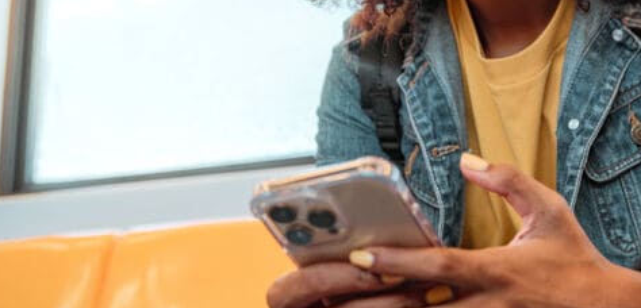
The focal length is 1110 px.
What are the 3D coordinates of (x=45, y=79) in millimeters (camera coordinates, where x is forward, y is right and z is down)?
(3438, -822, -227)

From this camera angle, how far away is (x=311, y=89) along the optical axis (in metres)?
3.08

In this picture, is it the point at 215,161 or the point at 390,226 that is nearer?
the point at 390,226

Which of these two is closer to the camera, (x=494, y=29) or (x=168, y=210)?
(x=494, y=29)

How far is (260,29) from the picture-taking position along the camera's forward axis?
3192 millimetres

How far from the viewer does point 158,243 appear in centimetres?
214

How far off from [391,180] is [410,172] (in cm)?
53

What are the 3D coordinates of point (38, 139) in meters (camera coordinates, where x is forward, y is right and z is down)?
(3.40, -0.83, -0.04)

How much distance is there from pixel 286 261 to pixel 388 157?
72cm

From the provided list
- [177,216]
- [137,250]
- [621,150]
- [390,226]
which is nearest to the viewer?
[390,226]

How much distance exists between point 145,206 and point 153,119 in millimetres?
440

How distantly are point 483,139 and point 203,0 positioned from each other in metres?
2.14

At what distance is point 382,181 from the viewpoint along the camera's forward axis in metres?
0.77

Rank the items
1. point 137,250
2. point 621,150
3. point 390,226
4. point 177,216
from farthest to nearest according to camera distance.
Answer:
point 177,216 → point 137,250 → point 621,150 → point 390,226

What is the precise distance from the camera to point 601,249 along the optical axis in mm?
1185

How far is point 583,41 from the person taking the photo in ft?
3.99

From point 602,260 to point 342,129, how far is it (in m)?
0.54

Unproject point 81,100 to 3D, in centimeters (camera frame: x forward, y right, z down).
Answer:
(340, -71, -16)

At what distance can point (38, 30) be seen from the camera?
3.46m

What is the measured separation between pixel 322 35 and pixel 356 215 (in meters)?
2.36

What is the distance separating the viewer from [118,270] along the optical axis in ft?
7.08

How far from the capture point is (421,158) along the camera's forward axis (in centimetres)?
129

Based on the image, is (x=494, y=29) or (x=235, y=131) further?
(x=235, y=131)
